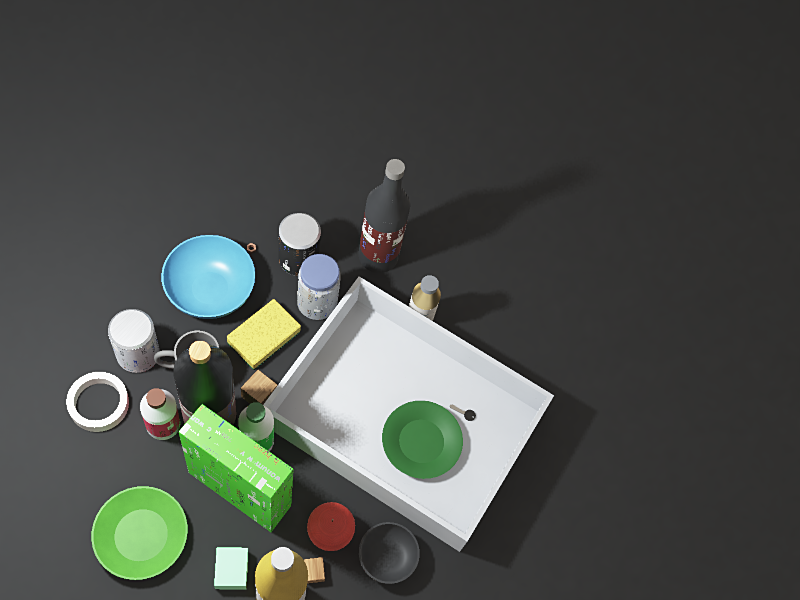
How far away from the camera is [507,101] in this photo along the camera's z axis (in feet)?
7.049

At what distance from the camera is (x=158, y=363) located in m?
1.772

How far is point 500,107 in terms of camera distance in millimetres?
2140

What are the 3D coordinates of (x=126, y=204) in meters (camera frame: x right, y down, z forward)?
(-0.511, -0.178, 1.945)

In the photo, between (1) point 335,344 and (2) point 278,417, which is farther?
(1) point 335,344

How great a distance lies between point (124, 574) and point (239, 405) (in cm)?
33.6

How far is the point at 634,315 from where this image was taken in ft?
6.435

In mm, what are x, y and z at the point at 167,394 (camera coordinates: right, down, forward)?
(-376, 153, 1686)

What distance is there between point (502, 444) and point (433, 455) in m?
0.125

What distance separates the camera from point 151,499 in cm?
169.8

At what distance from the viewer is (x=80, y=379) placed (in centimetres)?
176.2

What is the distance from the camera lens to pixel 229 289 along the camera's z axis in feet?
6.192

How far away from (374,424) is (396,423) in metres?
0.039

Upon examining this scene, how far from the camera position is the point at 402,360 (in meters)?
1.866

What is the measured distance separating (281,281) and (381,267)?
0.608 ft

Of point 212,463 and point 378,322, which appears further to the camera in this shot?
point 378,322

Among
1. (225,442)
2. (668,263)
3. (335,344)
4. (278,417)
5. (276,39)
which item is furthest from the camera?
(276,39)
